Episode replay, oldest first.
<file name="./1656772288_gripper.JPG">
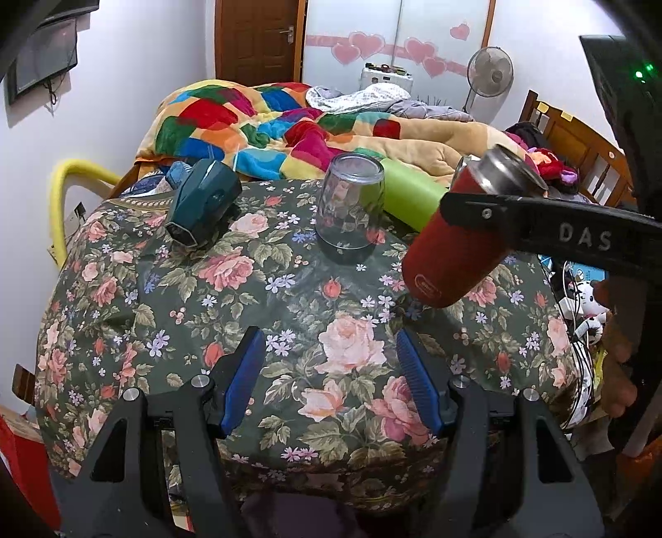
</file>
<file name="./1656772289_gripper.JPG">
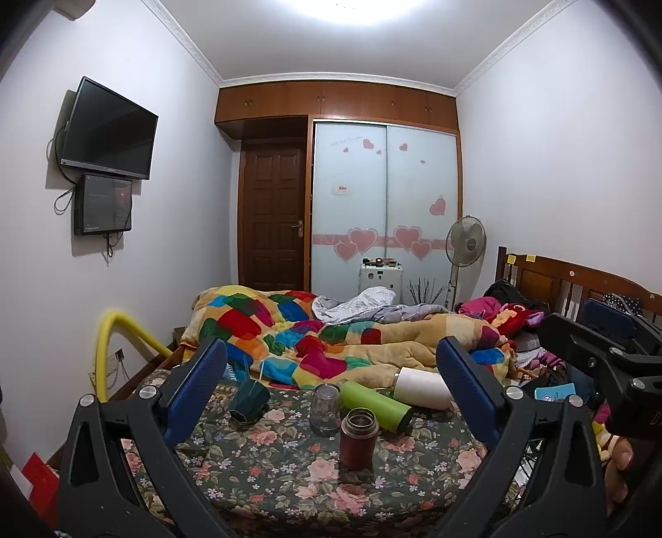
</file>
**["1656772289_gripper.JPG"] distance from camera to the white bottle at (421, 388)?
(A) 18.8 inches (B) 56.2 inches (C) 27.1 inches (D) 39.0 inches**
A

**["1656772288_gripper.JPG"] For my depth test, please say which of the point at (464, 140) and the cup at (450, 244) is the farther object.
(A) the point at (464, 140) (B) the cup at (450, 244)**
A

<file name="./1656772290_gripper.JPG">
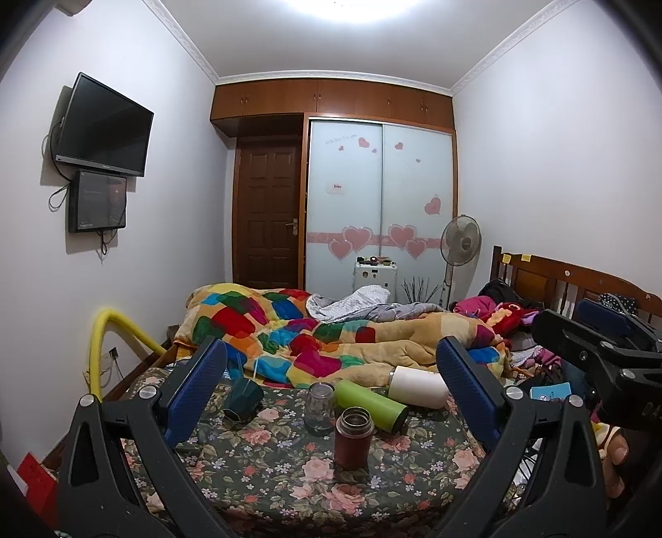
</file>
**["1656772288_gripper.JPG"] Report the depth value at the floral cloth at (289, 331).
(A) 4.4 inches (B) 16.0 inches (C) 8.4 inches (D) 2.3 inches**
C

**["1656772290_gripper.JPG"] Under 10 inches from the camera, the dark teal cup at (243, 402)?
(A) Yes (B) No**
B

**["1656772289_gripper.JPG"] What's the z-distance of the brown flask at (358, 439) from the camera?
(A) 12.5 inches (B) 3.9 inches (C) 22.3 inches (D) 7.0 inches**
A

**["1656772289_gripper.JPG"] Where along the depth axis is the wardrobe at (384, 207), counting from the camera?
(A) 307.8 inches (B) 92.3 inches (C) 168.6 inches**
B

